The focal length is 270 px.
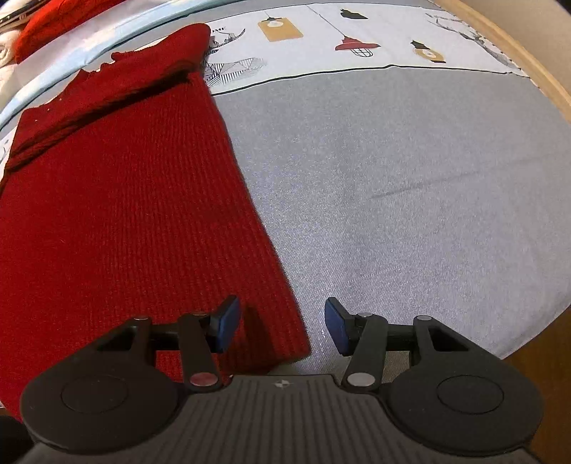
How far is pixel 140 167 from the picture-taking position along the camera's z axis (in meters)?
0.250

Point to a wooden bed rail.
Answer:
(527, 60)

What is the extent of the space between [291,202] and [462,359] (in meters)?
0.188

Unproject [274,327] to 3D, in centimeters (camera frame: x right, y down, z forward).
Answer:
(-0.7, 6.2, 18.1)

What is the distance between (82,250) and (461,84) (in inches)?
21.65

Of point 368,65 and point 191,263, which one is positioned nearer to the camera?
point 191,263

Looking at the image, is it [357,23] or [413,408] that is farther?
[357,23]

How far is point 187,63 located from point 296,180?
0.246 m

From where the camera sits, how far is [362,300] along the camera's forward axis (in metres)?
0.191

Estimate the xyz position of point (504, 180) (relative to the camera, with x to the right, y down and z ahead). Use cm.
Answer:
(25.5, -6.9, 22.5)

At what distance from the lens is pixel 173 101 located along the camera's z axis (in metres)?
0.290

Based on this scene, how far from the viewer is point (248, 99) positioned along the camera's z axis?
28.9 cm

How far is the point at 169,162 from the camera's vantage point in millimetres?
249

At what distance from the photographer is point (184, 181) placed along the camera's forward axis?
237mm

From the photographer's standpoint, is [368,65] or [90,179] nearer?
[90,179]

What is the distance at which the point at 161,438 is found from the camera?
0.118 ft

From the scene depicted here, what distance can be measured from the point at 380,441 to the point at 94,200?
1.035 feet

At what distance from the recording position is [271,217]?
0.732 feet

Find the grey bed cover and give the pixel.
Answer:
(410, 199)
